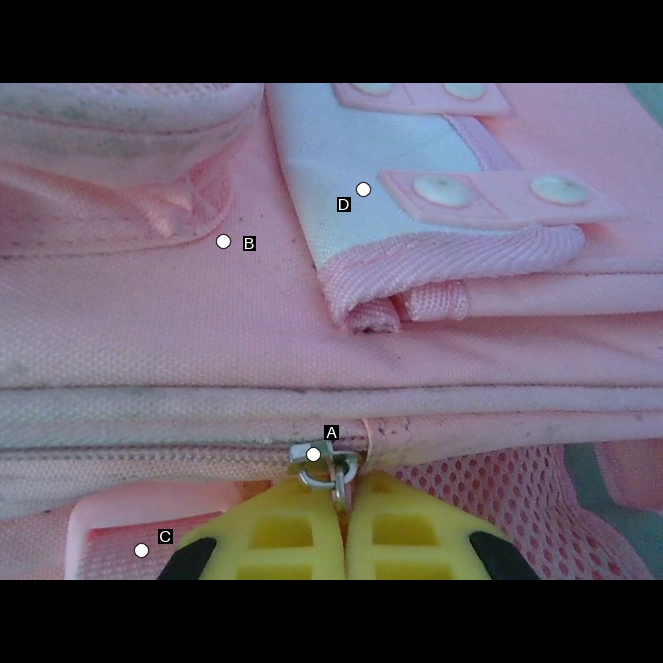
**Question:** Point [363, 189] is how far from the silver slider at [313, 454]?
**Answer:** 5.8 cm

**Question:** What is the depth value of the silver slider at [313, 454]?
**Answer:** 7.2 cm

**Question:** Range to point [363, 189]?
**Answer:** 9.1 cm

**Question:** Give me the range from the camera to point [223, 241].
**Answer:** 8.3 cm

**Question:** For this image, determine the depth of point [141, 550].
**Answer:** 8.1 cm

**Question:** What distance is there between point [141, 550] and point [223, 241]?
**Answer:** 6.5 cm

